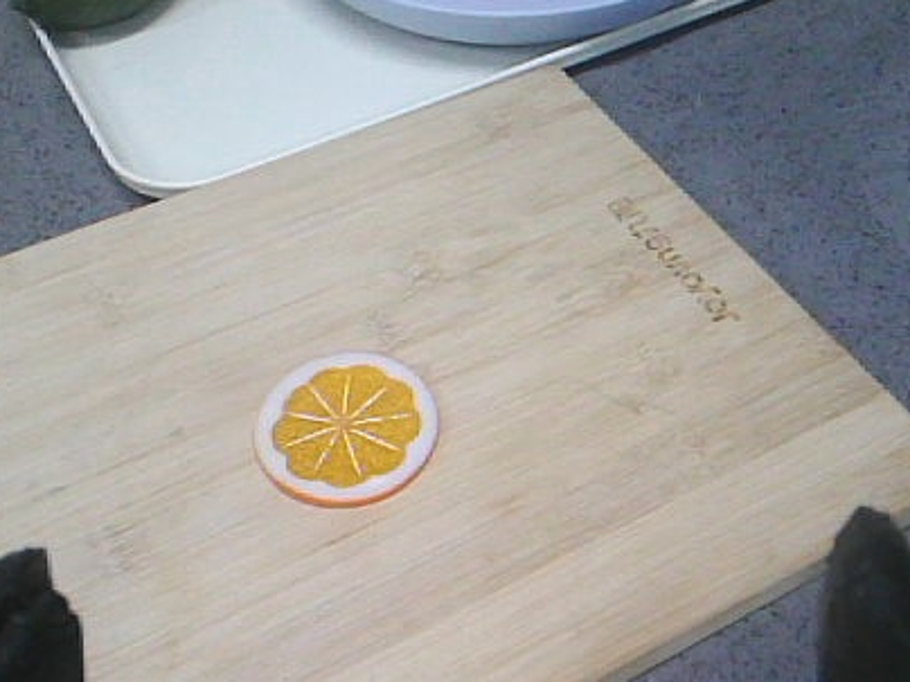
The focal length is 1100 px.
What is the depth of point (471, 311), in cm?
38.0
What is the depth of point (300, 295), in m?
0.385
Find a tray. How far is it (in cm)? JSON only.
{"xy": [253, 66], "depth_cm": 48.9}
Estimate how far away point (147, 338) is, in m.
0.374
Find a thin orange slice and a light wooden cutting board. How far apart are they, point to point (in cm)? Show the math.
Thin orange slice: pixel (348, 426), depth ≈ 34.6 cm
Light wooden cutting board: pixel (658, 453), depth ≈ 34.2 cm
Offset across the image ≈ 9.7 cm
Depth offset = 34.6 - 34.2 = 0.4 cm
Distance = √(offset across the image² + depth offset²) = √(9.7² + 0.4²) = 9.7 cm
